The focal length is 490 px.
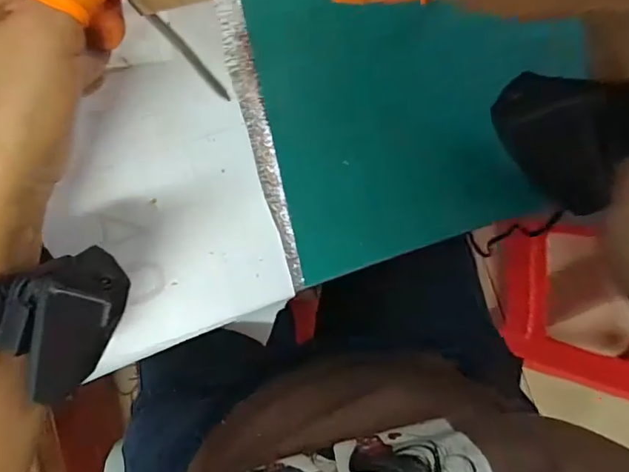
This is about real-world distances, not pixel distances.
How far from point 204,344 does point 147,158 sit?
0.738 ft

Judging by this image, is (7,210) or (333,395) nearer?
(7,210)

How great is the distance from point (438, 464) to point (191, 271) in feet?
0.47

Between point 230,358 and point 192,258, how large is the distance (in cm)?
19.1

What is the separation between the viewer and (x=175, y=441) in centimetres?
40.9

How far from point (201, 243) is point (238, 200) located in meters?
0.03

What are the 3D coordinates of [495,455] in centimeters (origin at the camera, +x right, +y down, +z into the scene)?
(7.4, 9.3, 24.1)

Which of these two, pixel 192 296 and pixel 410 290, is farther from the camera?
pixel 410 290

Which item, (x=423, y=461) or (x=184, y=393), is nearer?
(x=423, y=461)

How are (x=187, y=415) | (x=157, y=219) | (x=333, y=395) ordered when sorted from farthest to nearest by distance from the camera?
(x=187, y=415) > (x=333, y=395) > (x=157, y=219)

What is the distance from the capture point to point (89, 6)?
6.07 inches

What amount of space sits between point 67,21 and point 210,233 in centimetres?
14.1

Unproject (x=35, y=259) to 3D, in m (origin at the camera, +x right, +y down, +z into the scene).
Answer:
(-0.126, 0.011, 0.203)

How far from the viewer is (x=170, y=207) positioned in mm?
258

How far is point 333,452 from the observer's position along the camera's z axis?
0.26 metres

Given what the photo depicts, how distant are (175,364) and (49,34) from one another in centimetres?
33.4

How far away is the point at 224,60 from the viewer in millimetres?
256

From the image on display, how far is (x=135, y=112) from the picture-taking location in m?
0.25

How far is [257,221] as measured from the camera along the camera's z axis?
0.27 metres

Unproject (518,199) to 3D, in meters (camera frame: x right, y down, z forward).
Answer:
(0.101, -0.021, 0.271)

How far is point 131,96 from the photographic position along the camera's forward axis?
0.24 m

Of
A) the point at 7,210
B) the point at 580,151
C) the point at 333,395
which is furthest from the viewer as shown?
the point at 333,395

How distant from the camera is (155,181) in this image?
0.25 metres
